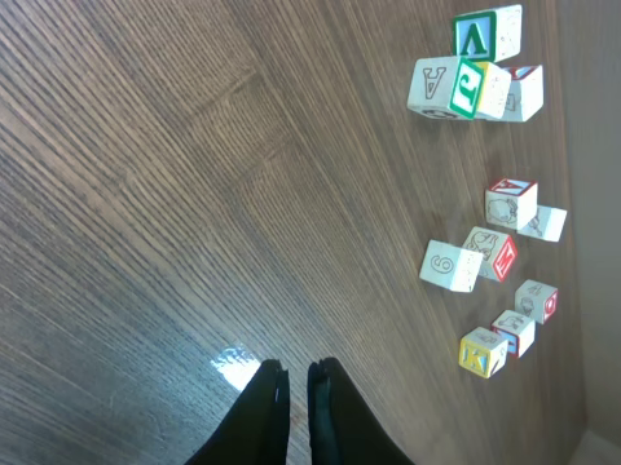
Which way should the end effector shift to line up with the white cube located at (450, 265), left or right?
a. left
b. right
b. right
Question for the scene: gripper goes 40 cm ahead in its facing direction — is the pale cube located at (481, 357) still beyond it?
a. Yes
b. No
b. No
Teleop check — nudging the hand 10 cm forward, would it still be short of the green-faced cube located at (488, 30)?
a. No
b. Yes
b. Yes
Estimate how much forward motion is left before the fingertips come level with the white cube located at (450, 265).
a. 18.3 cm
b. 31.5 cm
a. 18.3 cm
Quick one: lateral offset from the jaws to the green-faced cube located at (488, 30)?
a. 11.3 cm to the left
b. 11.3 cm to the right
b. 11.3 cm to the right
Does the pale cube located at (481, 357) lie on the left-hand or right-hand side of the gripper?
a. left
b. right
b. right
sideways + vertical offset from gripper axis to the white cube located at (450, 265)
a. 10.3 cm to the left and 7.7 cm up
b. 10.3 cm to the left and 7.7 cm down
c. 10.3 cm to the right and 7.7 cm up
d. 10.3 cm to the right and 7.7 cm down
d. 10.3 cm to the right and 7.7 cm down
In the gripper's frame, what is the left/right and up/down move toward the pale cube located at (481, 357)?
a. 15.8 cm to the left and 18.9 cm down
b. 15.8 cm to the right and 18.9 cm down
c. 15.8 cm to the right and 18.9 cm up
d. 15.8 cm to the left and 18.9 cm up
b. 15.8 cm to the right and 18.9 cm down
